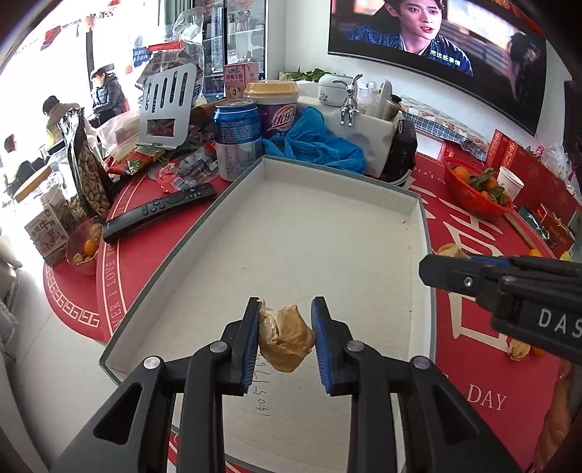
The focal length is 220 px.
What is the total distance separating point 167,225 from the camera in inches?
9.52

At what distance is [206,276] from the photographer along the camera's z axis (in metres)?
0.190

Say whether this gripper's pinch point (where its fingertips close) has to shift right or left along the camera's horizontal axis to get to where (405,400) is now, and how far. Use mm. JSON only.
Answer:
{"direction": "right", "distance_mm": 43}

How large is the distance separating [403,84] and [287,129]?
1.747m

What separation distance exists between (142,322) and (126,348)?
0.026 m

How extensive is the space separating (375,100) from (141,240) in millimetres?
365

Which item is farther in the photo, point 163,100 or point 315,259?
point 163,100

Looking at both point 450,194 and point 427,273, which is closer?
point 427,273

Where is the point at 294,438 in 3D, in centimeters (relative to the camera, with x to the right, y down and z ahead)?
(0.6, 12.2, 10.6)

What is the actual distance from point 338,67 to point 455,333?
2.050 metres

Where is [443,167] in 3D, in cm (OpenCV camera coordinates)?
(37.8, -19.4, 41.1)

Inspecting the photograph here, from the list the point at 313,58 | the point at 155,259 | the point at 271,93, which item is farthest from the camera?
the point at 313,58

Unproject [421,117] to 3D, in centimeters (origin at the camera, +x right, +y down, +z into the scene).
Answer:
(91.4, -87.9, 110.4)

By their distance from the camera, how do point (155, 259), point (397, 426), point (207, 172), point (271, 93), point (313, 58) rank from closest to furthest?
1. point (397, 426)
2. point (155, 259)
3. point (271, 93)
4. point (207, 172)
5. point (313, 58)

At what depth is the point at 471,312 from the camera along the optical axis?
6.58 inches

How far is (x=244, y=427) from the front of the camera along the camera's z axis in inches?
4.30

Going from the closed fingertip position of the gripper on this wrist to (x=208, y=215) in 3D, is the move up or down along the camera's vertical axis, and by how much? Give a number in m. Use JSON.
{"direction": "up", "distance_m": 0.065}

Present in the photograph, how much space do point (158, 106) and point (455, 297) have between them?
0.489m

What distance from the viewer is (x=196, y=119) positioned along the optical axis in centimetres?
33.5

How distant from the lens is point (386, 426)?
41 millimetres

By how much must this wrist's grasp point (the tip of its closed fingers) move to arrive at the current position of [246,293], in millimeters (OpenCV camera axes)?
(-32, 2, 50)

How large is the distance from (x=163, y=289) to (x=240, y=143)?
19.7cm

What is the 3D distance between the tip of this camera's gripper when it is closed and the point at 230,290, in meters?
0.069

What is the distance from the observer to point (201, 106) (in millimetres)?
314

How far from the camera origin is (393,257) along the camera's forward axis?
0.212 metres

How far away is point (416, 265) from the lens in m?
0.197

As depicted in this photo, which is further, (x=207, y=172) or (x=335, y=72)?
(x=335, y=72)
